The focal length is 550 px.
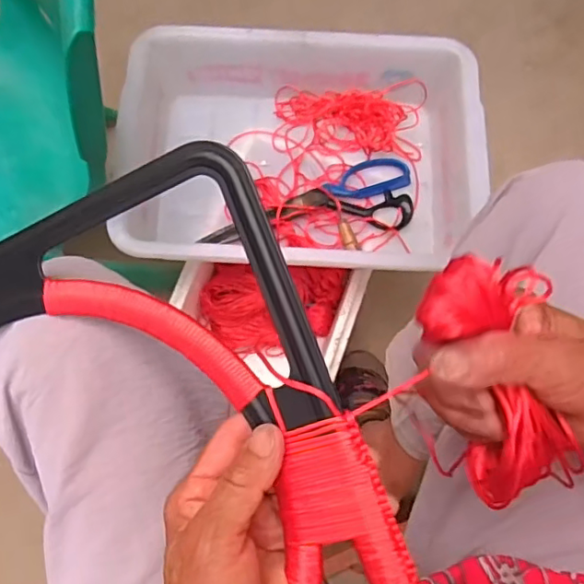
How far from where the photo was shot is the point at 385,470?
630mm

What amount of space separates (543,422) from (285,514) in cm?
14.1

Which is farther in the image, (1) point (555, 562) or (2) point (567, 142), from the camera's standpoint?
(2) point (567, 142)

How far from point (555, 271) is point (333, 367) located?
1.023 feet

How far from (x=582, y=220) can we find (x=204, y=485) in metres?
0.311

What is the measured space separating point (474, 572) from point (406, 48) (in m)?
0.584

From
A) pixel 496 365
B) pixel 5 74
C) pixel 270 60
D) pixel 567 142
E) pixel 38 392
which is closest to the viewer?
pixel 496 365

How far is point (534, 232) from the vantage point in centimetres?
40.5

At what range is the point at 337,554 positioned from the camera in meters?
0.712

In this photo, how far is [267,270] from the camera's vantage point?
0.267m

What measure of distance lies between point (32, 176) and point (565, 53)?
3.000 feet

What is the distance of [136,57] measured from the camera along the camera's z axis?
656 millimetres

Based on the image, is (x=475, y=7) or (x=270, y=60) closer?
(x=270, y=60)

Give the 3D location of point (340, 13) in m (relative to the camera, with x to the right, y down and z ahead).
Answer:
(0.085, -0.494, 1.020)

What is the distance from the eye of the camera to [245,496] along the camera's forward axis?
24.1 centimetres

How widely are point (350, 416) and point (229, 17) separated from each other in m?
0.990

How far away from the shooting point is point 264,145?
73.9cm

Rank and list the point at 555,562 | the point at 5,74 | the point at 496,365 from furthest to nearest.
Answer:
1. the point at 5,74
2. the point at 555,562
3. the point at 496,365

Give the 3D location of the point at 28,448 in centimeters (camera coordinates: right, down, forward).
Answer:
(-15.0, 8.9, 30.4)

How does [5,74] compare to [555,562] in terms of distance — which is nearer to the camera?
[555,562]

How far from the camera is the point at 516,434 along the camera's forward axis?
0.912 feet

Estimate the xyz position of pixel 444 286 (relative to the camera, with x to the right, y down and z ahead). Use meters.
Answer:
(0.072, -0.002, 0.268)

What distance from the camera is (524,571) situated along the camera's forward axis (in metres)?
0.339
